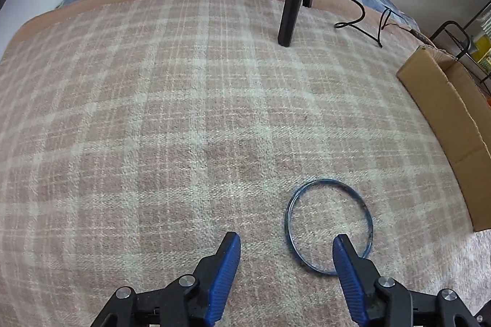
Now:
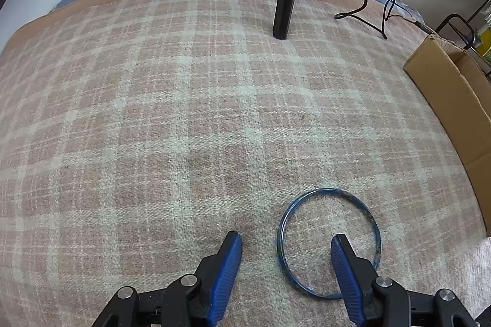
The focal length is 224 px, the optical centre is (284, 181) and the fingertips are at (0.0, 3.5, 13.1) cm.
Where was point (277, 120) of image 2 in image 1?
[283, 119]
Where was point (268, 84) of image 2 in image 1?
[275, 88]
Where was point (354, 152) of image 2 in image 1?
[349, 149]
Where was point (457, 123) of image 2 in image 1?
[444, 126]
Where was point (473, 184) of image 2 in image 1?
[459, 181]
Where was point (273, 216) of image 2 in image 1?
[281, 201]
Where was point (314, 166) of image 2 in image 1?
[315, 160]
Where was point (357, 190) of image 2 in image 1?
[352, 182]
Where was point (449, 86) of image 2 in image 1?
[438, 92]
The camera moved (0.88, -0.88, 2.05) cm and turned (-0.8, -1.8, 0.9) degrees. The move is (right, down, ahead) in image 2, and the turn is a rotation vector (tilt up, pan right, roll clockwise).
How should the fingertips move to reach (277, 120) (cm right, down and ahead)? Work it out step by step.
Match in image 1: (283, 119)
Lens distortion: small
Corrected for the turn = (283, 119) rotated by (0.8, 1.8, -0.9) degrees = (289, 116)
Shift in x = 289 - 277 = 12 px
Pixels from centre = 289 - 284 = 5 px
Depth = (focal length * move right - pixels from centre * move ahead) / shift = (224 * 0.88 - 5 * 2.05) / 12 = (197.12 - 10.25) / 12 = 186.87 / 12 = 15.6 cm
Right of the camera ~ -0.5 cm
Down from the camera ~ -4.4 cm
Offset = (right, down, depth) - fingertips = (-0.5, -4.4, 15.6) - (0.0, 3.5, 13.1) = (-0.5, -7.9, 2.5) cm
Would closing now pinch that exact spot? no
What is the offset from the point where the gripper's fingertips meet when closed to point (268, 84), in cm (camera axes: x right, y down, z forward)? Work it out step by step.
Match in image 1: (275, 88)
Lens distortion: small
Corrected for the turn = (275, 88) rotated by (0.8, 1.8, -0.9) degrees = (281, 84)
Shift in x = 281 - 268 = 13 px
Pixels from centre = 281 - 284 = -3 px
Depth = (focal length * move right - pixels from centre * move ahead) / shift = (224 * 0.88 - (-3) * 2.05) / 13 = (197.12 - (-6.15)) / 13 = 203.27 / 13 = 15.6 cm
Right of the camera ~ -1.2 cm
Down from the camera ~ -7.3 cm
Offset = (right, down, depth) - fingertips = (-1.2, -7.3, 15.6) - (0.0, 3.5, 13.1) = (-1.2, -10.8, 2.5) cm
Would closing now pinch that exact spot? no
